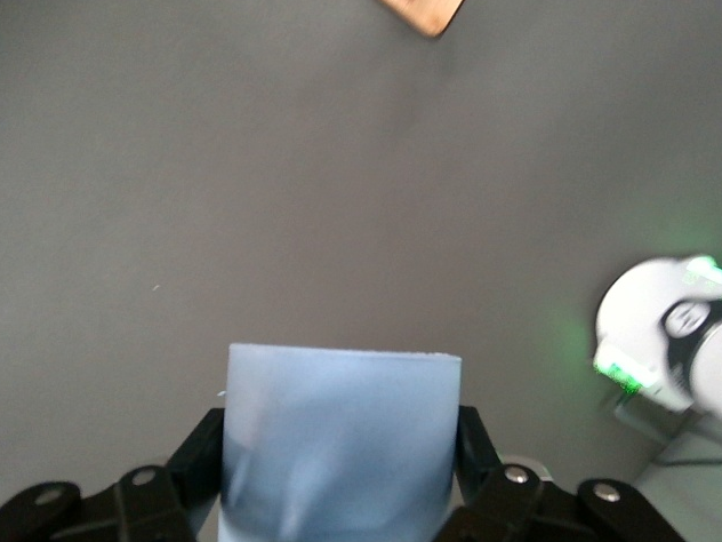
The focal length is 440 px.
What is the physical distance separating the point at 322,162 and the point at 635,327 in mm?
404

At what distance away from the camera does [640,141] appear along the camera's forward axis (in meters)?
0.518

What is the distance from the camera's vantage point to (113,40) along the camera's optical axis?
1.484ft

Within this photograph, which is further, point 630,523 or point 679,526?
point 679,526

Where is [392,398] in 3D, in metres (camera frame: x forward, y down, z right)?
(0.116, 0.034, 0.008)

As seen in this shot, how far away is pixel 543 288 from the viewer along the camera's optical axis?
1.831ft

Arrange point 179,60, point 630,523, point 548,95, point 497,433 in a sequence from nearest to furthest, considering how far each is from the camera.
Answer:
point 630,523
point 179,60
point 548,95
point 497,433

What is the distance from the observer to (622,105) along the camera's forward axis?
1.661 ft

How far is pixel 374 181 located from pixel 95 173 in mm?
308

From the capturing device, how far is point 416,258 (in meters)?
0.536

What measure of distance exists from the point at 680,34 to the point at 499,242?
30.2cm

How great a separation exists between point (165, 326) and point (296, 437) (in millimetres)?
476

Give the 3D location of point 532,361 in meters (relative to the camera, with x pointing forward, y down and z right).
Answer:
(0.583, 0.121, 0.228)

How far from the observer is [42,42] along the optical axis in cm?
44.8

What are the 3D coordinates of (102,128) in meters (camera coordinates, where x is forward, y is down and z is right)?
(0.473, -0.153, -0.278)

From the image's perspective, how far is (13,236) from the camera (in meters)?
0.495

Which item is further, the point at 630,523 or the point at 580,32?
the point at 580,32

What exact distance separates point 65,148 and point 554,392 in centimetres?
66.7

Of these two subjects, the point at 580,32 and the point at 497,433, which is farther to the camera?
the point at 497,433

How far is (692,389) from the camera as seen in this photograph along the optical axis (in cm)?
43.2

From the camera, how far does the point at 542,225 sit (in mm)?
537

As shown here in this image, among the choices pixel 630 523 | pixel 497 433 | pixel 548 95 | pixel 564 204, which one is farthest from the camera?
pixel 497 433

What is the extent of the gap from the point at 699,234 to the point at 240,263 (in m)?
0.574
